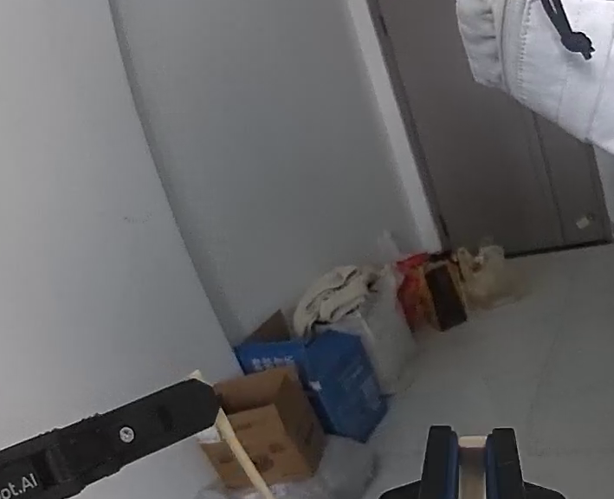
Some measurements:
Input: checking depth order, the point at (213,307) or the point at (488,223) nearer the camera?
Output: point at (213,307)
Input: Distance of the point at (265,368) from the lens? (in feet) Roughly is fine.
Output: 5
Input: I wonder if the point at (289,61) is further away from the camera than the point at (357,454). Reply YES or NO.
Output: YES
